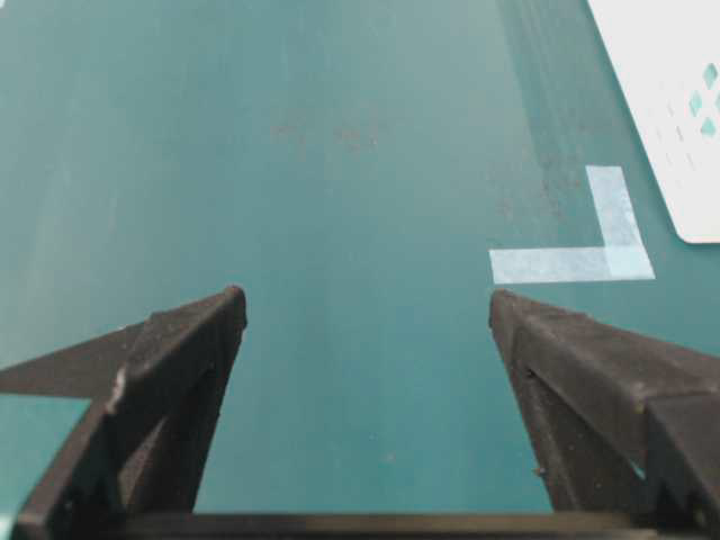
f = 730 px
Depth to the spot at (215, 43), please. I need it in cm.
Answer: 38.2
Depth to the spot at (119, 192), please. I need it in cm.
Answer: 32.6
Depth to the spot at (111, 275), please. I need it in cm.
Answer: 30.3
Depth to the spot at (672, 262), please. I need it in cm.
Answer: 33.2
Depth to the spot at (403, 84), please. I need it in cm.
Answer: 37.8
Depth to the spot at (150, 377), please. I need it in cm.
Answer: 10.0
